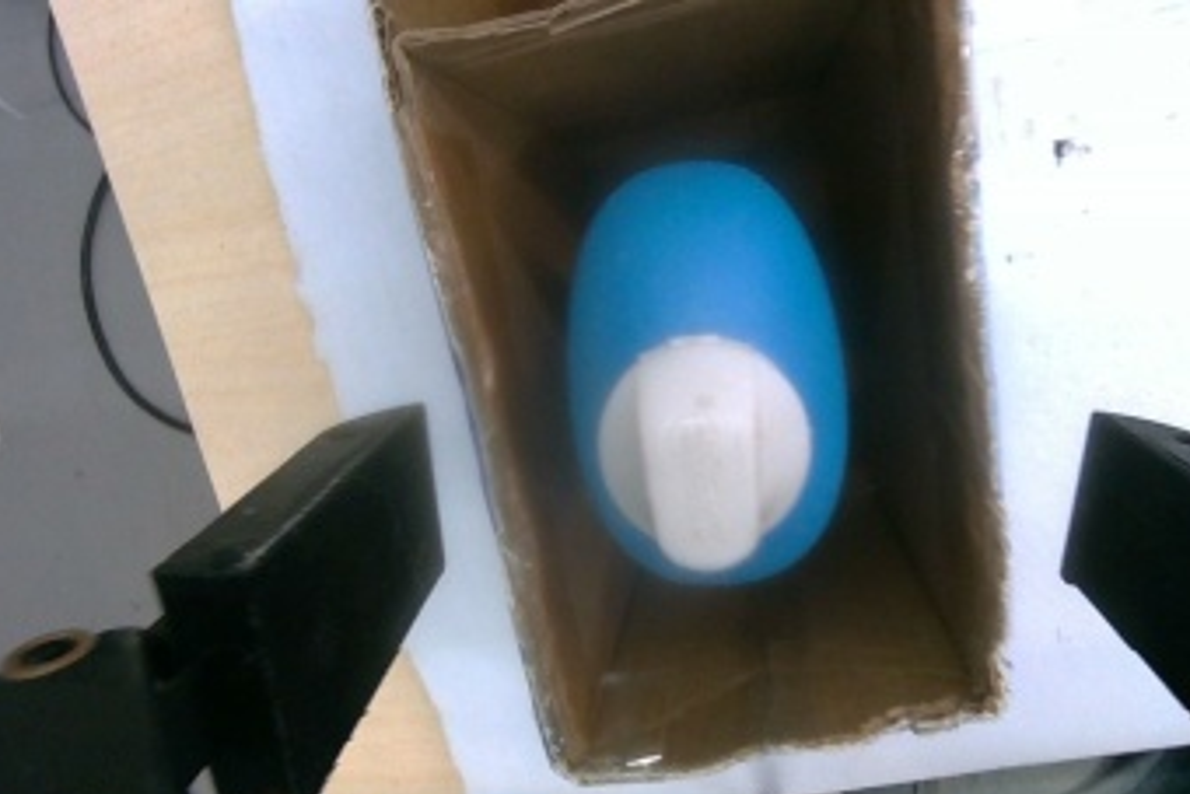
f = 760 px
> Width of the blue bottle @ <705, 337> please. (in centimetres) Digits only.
4.9
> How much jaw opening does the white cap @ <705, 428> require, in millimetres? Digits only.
32
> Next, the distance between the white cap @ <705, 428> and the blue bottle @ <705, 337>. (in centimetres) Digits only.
2.0
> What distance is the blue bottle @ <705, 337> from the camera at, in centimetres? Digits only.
12.2
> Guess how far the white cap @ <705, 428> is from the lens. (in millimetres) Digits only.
108
